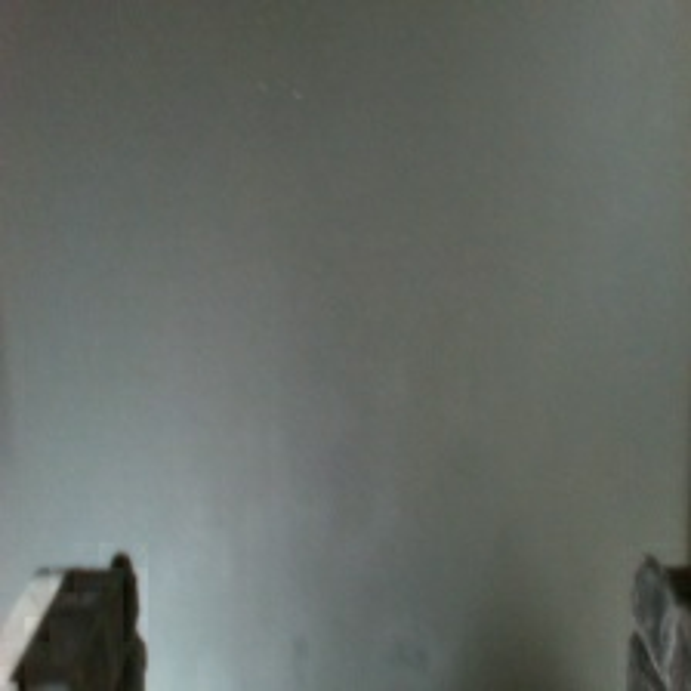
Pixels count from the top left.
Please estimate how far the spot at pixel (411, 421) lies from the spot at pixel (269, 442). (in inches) 2.1 in
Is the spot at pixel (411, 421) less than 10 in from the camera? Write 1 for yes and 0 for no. 1
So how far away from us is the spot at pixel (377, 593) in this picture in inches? 7.6 in
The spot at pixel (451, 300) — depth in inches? 7.1 in
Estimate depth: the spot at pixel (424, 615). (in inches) 7.6 in
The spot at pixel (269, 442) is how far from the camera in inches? 7.3 in
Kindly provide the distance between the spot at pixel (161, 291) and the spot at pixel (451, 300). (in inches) 4.2 in
